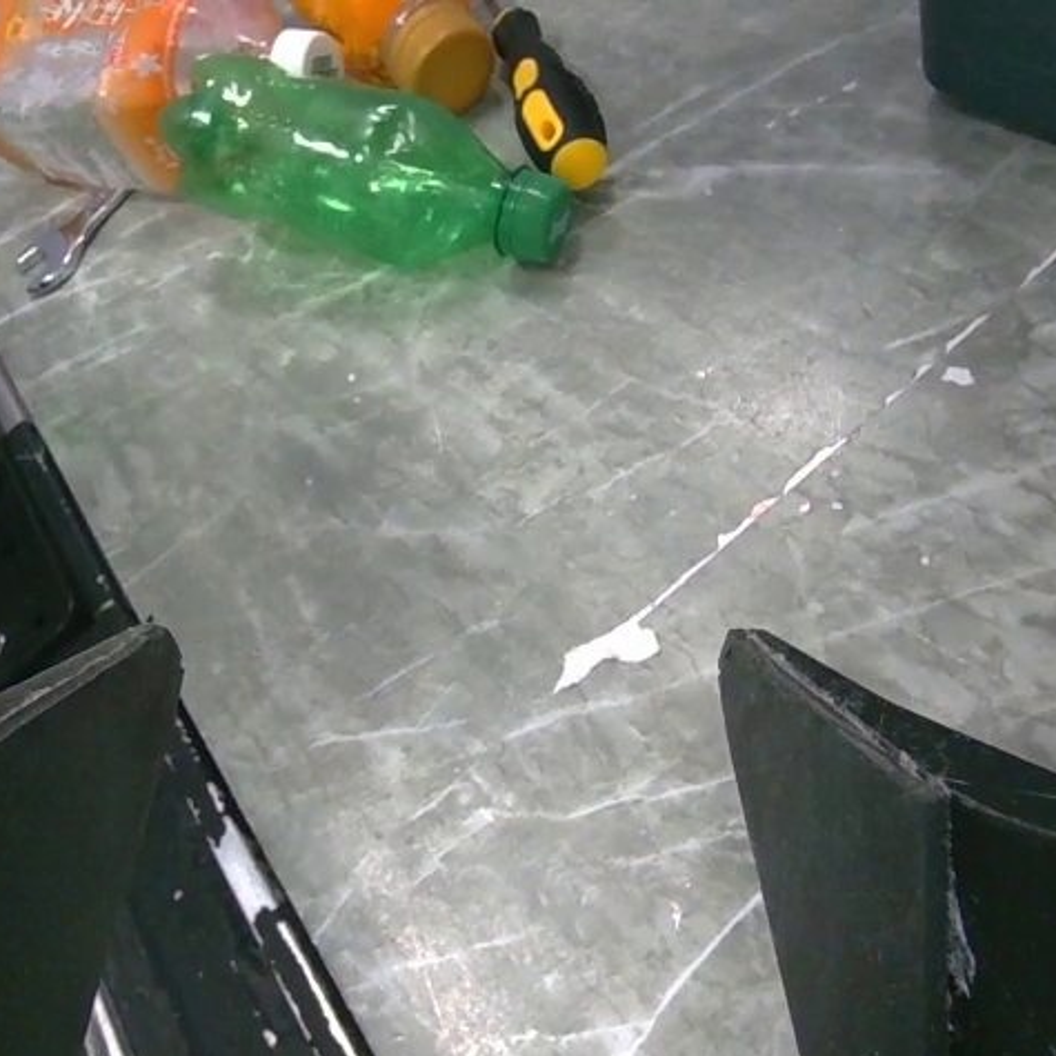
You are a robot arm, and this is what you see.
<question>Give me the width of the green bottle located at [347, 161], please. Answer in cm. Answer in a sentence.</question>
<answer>A gripper closing on the green bottle located at [347, 161] needs an opening of about 5.7 centimeters.</answer>
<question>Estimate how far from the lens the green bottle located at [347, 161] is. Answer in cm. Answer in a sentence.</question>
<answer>The depth of the green bottle located at [347, 161] is 34.2 centimeters.</answer>
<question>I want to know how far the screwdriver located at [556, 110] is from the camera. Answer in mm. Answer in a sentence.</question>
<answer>In this image, the depth of the screwdriver located at [556, 110] is roughly 349 millimeters.</answer>
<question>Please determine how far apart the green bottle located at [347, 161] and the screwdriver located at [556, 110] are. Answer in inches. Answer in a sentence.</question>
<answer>Taking depth into account, the green bottle located at [347, 161] and the screwdriver located at [556, 110] are 3.1 inches apart.</answer>
